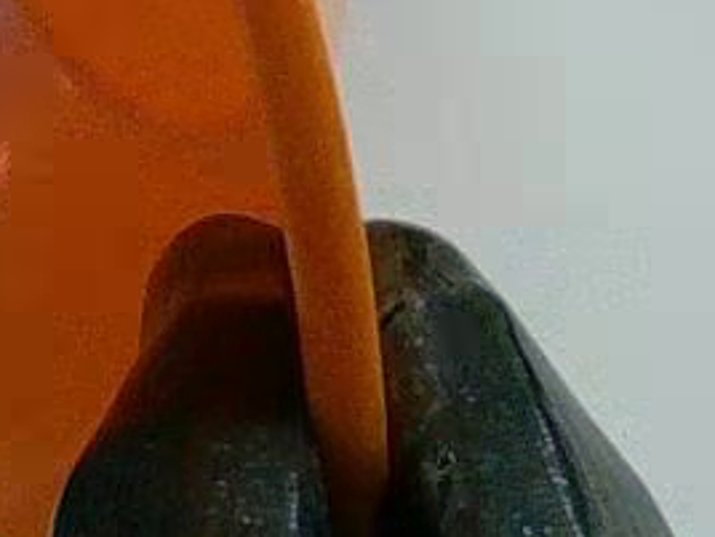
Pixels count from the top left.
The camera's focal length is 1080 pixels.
[INFO] the point at x=417, y=239 depth: 83 mm
[INFO] dist the point at x=374, y=367 to the point at x=105, y=514: 18 mm
[INFO] distance the point at x=313, y=132 to the point at x=486, y=463: 21 mm
[INFO] the point at x=313, y=132 depth: 60 mm
[INFO] estimated 3D distance, the point at x=417, y=239 to the point at x=164, y=353: 23 mm
[INFO] depth reading for the point at x=374, y=367: 66 mm
[INFO] the point at x=486, y=463 camera range: 63 mm
